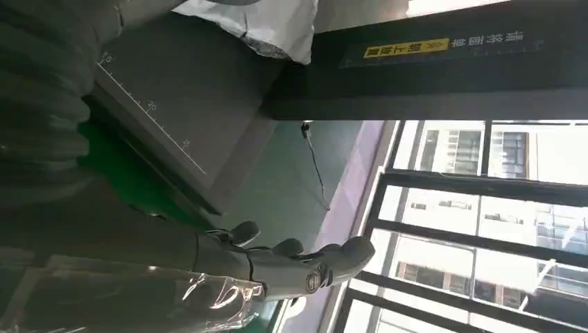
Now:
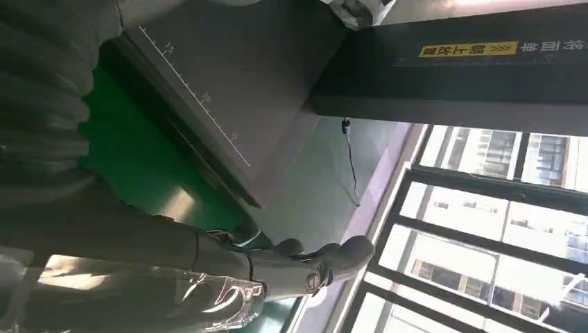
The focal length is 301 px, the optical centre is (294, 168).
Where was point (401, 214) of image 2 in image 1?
[380, 217]
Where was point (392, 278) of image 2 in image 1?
[377, 282]
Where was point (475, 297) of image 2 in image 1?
[458, 293]
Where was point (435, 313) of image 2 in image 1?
[422, 313]
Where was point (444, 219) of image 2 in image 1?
[422, 219]
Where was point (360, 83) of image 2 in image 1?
[311, 86]
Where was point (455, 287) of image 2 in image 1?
[440, 286]
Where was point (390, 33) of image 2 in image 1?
[335, 37]
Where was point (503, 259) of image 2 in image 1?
[480, 252]
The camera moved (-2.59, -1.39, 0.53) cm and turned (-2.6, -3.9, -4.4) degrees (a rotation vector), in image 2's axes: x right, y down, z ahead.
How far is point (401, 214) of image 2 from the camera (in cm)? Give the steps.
Match in image 1: (380, 217)
Lens distortion: small
Corrected for the turn = (380, 217) rotated by (2.6, 3.9, 4.4) degrees = (398, 211)
Parallax in x = 398 - 401 = -3 px, too small to triangulate
Estimated depth ≈ 313.6 cm
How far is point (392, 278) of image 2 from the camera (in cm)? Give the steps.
Match in image 1: (377, 282)
Lens distortion: small
Corrected for the turn = (377, 282) rotated by (2.6, 3.9, 4.4) degrees = (389, 276)
Parallax in x = 389 - 392 = -3 px, too small to triangulate
Estimated depth ≈ 287.8 cm
